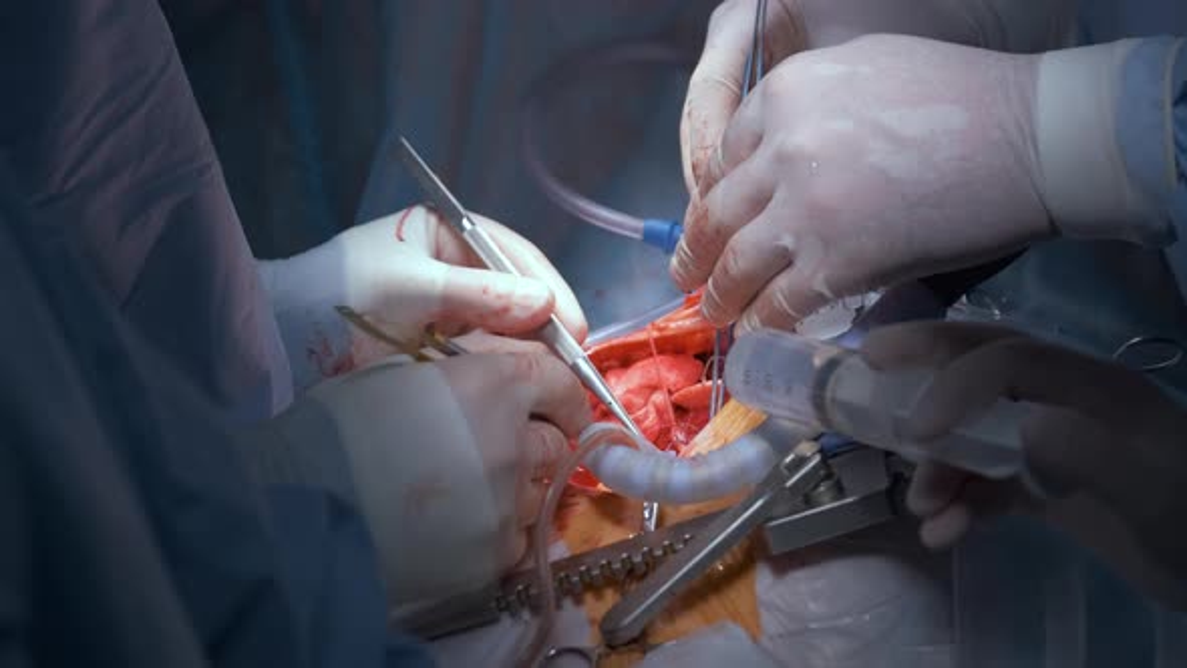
(1) Before the grasp: does the white latex glove at (902, 174) fit within a 200 mm grip aperture?
Solution: Yes.
(2) Depth reading at the white latex glove at (902, 174)? Tell me briefly.
Solution: Roughly 422 mm from the viewpoint.
